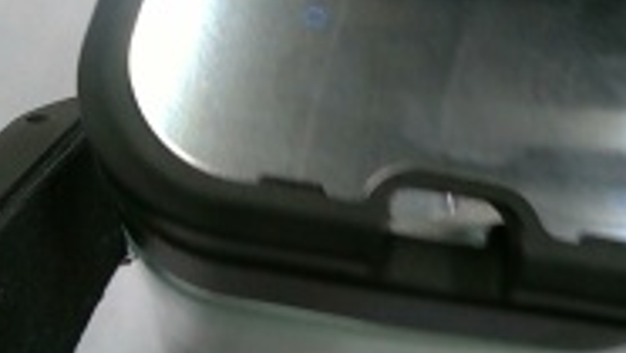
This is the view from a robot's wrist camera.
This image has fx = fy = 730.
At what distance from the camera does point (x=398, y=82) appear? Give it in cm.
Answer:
Roughly 7.4 centimeters.
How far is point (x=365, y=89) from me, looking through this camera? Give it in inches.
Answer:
I'd say 2.9 inches.
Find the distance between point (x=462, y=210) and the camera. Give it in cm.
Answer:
That's 7.1 centimeters.
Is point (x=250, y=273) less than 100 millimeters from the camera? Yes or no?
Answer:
yes
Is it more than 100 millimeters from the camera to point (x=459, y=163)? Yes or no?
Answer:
no
